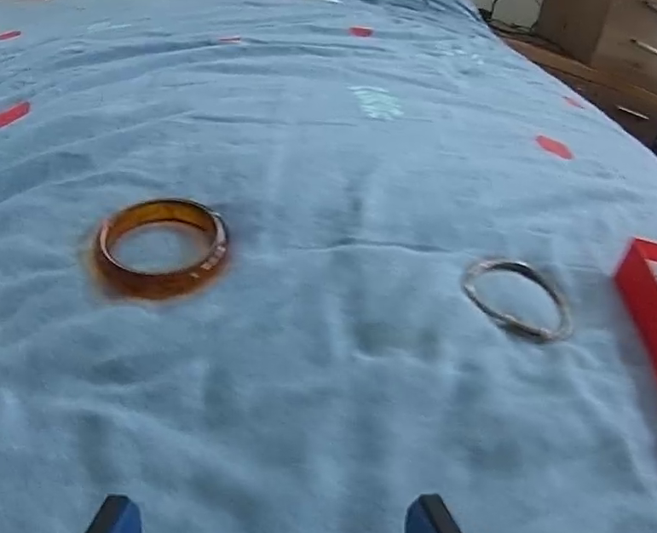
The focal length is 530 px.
<question>how far between the point at (271, 138) and the wooden dresser at (623, 24)
[A] 528 cm
[B] 245 cm
[C] 360 cm
[D] 167 cm</question>
<answer>D</answer>
<question>how far between the point at (10, 415) and the point at (498, 282)
[A] 54 cm
[B] 28 cm</question>
<answer>B</answer>
<question>how far between the point at (178, 409) and the point at (514, 67)
[A] 53 cm
[B] 220 cm
[C] 137 cm
[D] 85 cm</question>
<answer>D</answer>
<question>how far between the point at (571, 105) and the point at (50, 24)
[A] 117 cm
[B] 82 cm</question>
<answer>B</answer>
<question>I need to know which is nearer the camera, the point at (571, 105) or the wooden dresser at (623, 24).
[A] the point at (571, 105)
[B] the wooden dresser at (623, 24)</question>
<answer>A</answer>
<question>Which would the camera see as farther away: the point at (50, 24) or the point at (498, 282)?
[A] the point at (498, 282)
[B] the point at (50, 24)</question>
<answer>B</answer>
<question>Is the point at (178, 409) less than 10 cm out from the lens?
[A] Yes
[B] No</question>
<answer>B</answer>
<question>Is it the case that the point at (514, 67) is closer to the camera than the point at (10, 415)?
[A] Yes
[B] No</question>
<answer>B</answer>
